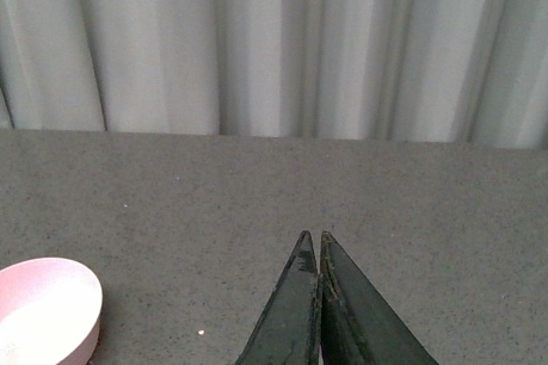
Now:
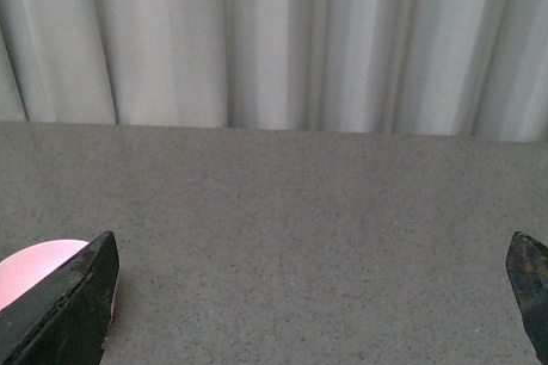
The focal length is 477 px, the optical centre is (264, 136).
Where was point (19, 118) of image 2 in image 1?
[4, 125]
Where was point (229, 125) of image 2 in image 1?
[221, 132]
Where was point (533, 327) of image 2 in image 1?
on the gripper
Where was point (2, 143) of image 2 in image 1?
out of view
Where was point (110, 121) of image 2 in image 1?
[98, 127]
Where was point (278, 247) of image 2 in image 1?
[271, 262]
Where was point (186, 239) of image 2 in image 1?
[176, 253]
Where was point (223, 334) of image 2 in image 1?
[214, 357]
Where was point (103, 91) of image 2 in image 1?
[91, 97]
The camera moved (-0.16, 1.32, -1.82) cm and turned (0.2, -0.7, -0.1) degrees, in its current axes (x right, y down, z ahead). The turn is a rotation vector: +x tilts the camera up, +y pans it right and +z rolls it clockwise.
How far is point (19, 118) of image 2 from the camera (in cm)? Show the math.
In image 1: (4, 125)
Lens distortion: small
With the camera's turn undone = (4, 125) rotated by (-0.2, 0.7, 0.1) degrees = (12, 126)
Shift in y = 126 - 118 = 8 px, too small to triangulate
Depth ≈ 76.6 cm
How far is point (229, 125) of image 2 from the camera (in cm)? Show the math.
In image 1: (221, 132)
Lens distortion: small
With the camera's turn undone = (221, 132) rotated by (-0.2, 0.7, 0.1) degrees = (227, 134)
Shift in y = 134 - 125 = 9 px, too small to triangulate
Depth ≈ 77.2 cm
